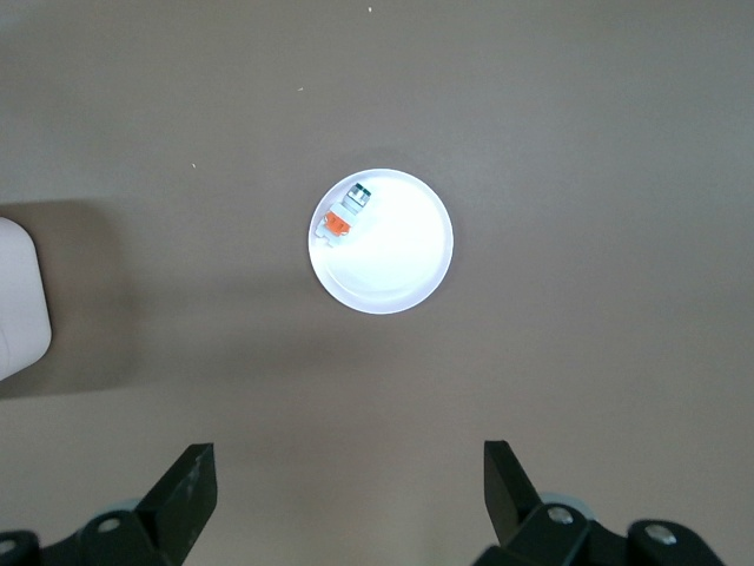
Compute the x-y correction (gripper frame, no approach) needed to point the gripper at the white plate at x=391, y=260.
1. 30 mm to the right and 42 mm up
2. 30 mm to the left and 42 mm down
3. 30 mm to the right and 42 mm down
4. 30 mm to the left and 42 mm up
1. 30 mm to the right and 42 mm up
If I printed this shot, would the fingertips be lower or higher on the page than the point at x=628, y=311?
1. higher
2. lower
2. lower
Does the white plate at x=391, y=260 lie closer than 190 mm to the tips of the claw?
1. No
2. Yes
1. No
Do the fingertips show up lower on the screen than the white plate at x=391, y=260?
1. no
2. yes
2. yes
